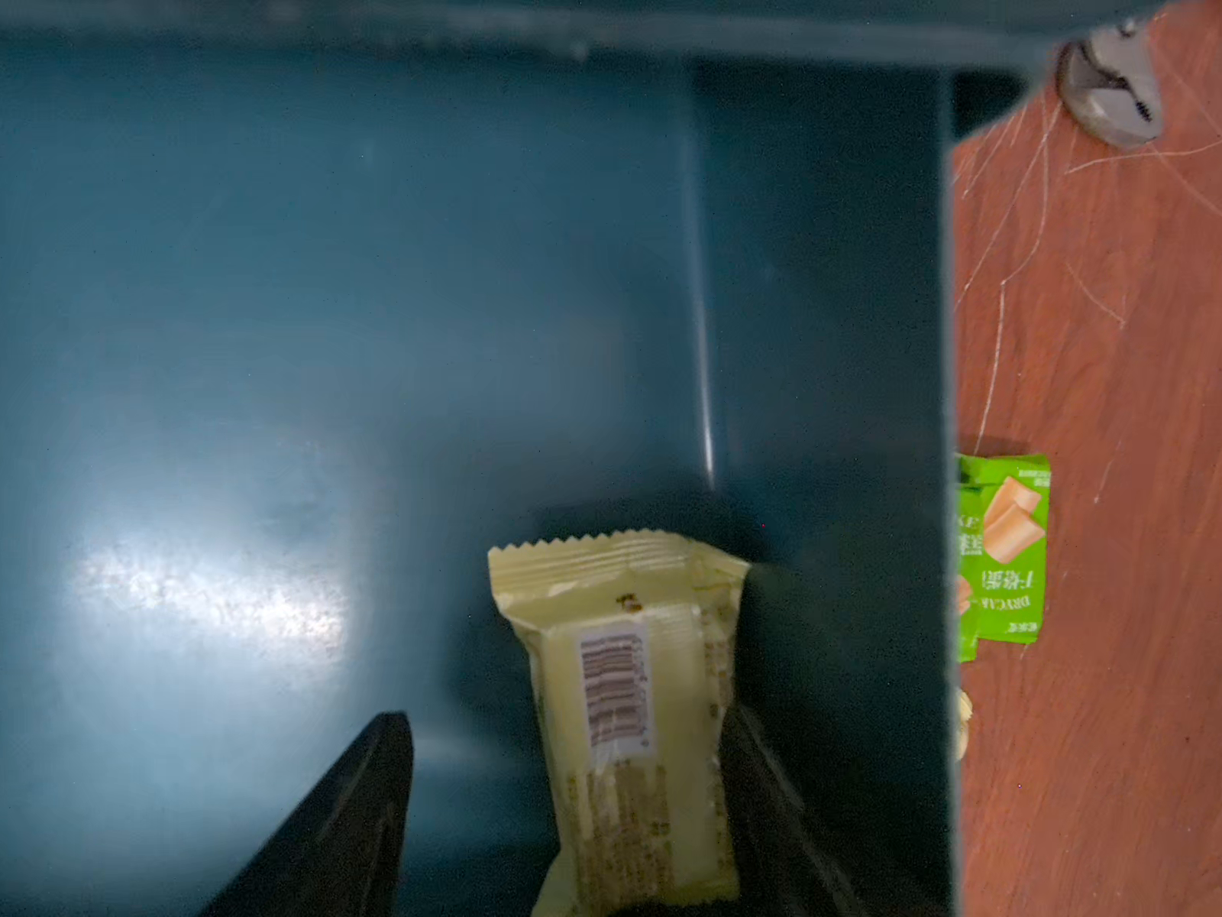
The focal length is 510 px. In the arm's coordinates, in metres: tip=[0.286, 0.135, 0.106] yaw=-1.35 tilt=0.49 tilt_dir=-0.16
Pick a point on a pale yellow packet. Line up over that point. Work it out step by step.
Pale yellow packet: pixel (617, 606)
Spot straight below the gripper: (571, 727)
Error right in the image ≈ 0.009 m
Error up in the image ≈ 0.023 m
Image right, in the arm's axes = (cos(yaw), sin(yaw)) = (cos(-1.35), sin(-1.35)) = (0.219, -0.976)
Image up, in the arm's axes = (-sin(yaw), cos(yaw)) = (0.976, 0.219)
Move = error right × image right + error up × image up = 0.009 × (0.219, -0.976) + 0.023 × (0.976, 0.219) = (0.024, -0.004) m
Goal = tip + move = (0.286, 0.135) + (0.024, -0.004) = (0.310, 0.131) m
Length of the move = √(0.024² + (-0.004)²) = 0.024 m
Lined up to begin with (within 0.02 m)? 0.024 ≥ 0.02, so no
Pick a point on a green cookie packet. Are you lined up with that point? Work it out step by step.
Green cookie packet: pixel (1003, 491)
Spot straight below the gripper: (571, 727)
Error right in the image ≈ 0.191 m
Error up in the image ≈ 0.036 m
Image right, in the arm's axes = (cos(yaw), sin(yaw)) = (cos(-1.35), sin(-1.35)) = (0.219, -0.976)
Image up, in the arm's axes = (-sin(yaw), cos(yaw)) = (0.976, 0.219)
Move = error right × image right + error up × image up = 0.191 × (0.219, -0.976) + 0.036 × (0.976, 0.219) = (0.077, -0.179) m
Goal = tip + move = (0.286, 0.135) + (0.077, -0.179) = (0.363, -0.044) m
Length of the move = √(0.077² + (-0.179)²) = 0.195 m
Lined up (within 0.02 m)? 0.195 ≥ 0.02, so no
